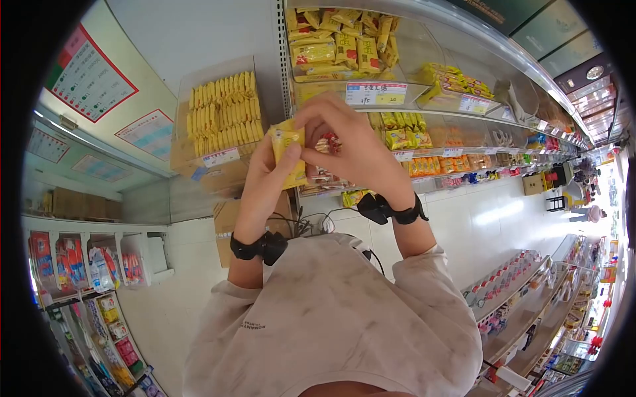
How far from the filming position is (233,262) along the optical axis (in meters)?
0.329

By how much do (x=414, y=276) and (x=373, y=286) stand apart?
7.3 centimetres

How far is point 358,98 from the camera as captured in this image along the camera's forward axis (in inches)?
11.15

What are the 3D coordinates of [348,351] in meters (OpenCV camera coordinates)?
(0.018, 0.165, 0.182)

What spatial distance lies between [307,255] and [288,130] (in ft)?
0.974

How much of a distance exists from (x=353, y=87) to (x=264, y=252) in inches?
11.85

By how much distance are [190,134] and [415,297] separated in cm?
67.8

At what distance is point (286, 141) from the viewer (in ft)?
0.781

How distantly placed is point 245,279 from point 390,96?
0.413 meters

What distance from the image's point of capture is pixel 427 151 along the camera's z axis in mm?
678

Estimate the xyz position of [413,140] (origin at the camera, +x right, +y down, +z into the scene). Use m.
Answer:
(0.270, -0.209, 0.619)

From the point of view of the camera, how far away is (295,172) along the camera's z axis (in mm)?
272

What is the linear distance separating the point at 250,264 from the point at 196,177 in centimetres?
56.6

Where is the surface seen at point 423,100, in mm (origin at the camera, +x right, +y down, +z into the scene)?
(194, -219, 362)

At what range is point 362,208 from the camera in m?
0.317

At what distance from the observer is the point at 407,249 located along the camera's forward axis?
1.211 ft

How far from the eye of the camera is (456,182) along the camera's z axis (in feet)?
4.216

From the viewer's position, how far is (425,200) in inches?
65.78
